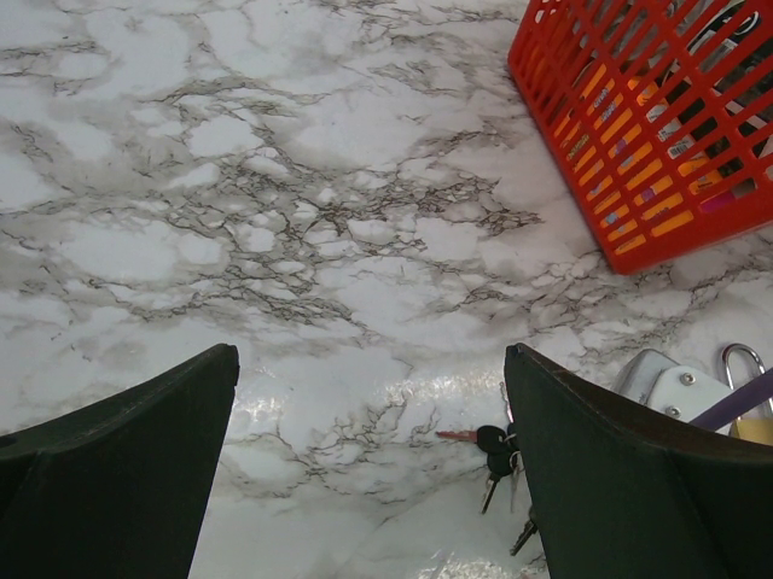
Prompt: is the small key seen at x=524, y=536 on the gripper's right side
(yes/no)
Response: Yes.

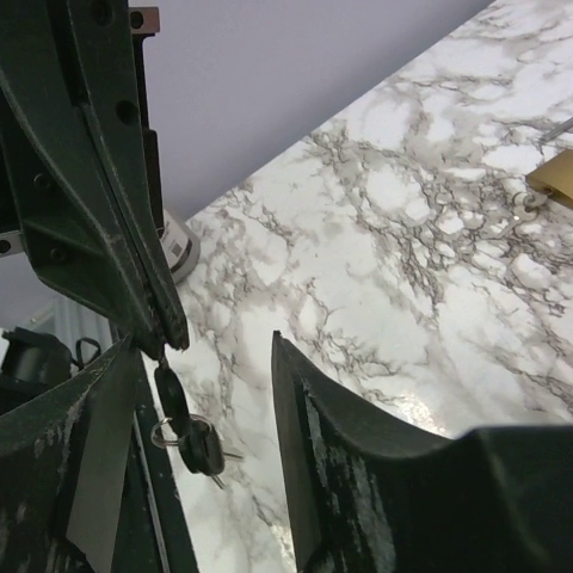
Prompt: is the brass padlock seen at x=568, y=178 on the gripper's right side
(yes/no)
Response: Yes.

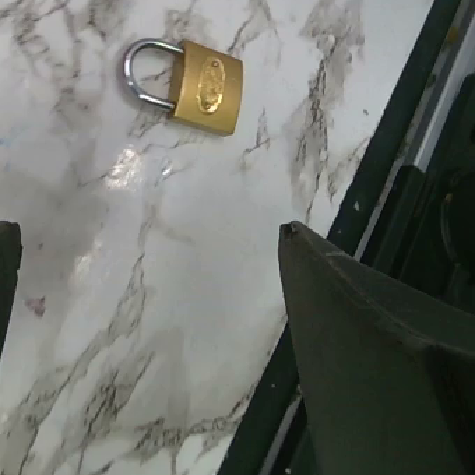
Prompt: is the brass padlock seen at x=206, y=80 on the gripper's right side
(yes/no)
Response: Yes.

